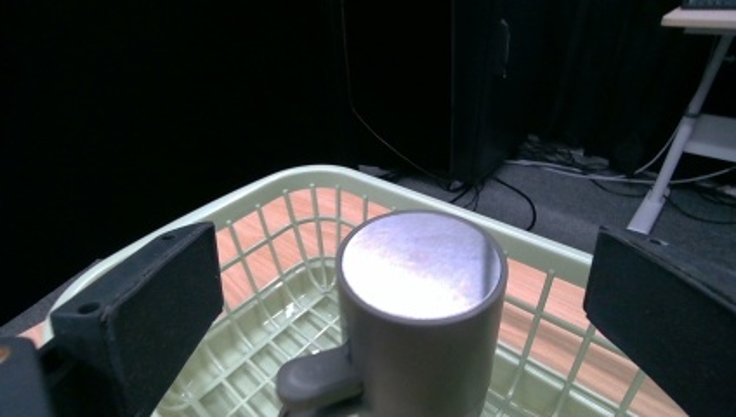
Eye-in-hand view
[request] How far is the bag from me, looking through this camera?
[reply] Not in this picture.
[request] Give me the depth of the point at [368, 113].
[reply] 1.62m.
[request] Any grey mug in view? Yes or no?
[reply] Yes.
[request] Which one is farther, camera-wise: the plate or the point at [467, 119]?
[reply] Not in frame.
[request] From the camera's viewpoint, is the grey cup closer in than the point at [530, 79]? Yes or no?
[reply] Yes.
